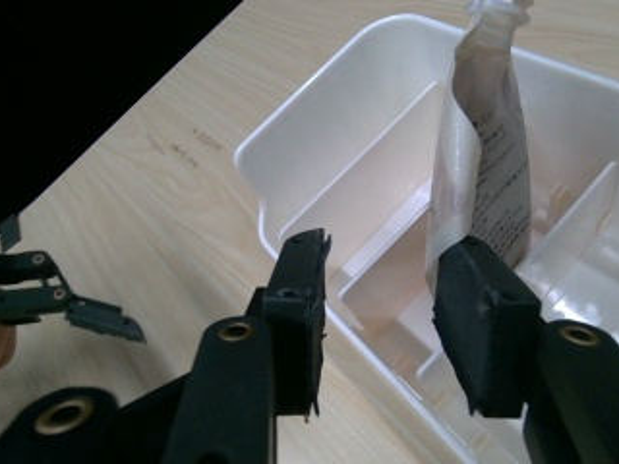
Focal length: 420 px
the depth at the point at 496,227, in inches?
6.1 in
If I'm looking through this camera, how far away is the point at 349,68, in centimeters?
23.0 cm
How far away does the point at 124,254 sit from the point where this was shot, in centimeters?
36.3 cm
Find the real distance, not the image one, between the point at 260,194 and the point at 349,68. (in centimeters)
8.5 cm
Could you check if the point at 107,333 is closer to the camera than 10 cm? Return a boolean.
false
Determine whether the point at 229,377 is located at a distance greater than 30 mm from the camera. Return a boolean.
true
